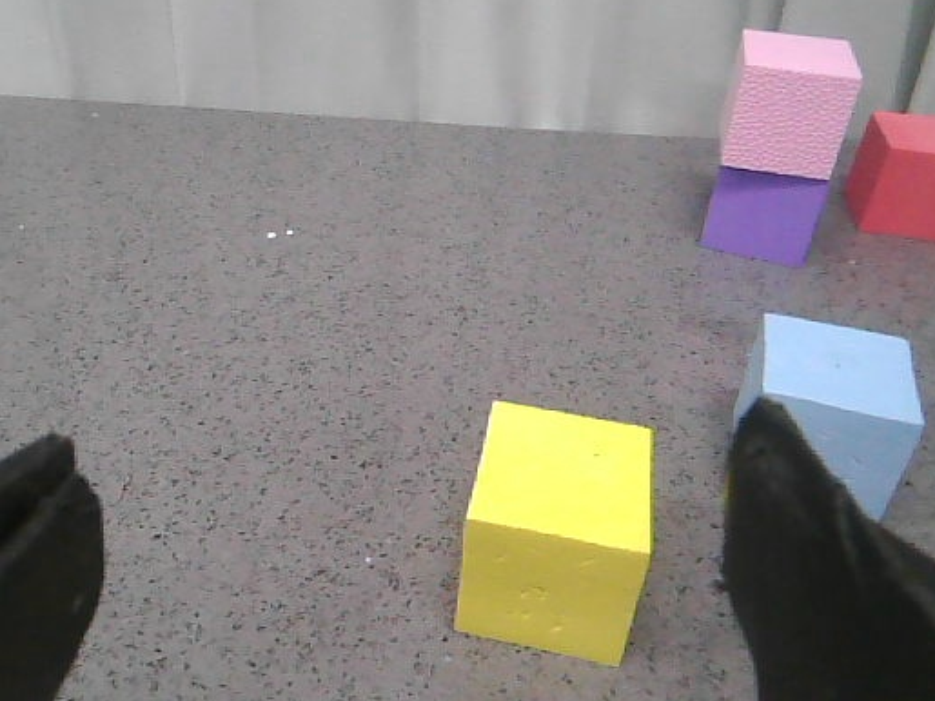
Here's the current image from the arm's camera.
Query: How wide does the hand have to open to take the yellow cube?
Result: about 59 millimetres
Query: Which is closest to the camera between the top block located at 794,86 and the yellow cube?
Result: the yellow cube
Query: Figure out the length of the yellow cube.
Result: about 84 millimetres
Query: Depth estimate for the bottom block located at 763,213, please.
Result: about 531 millimetres
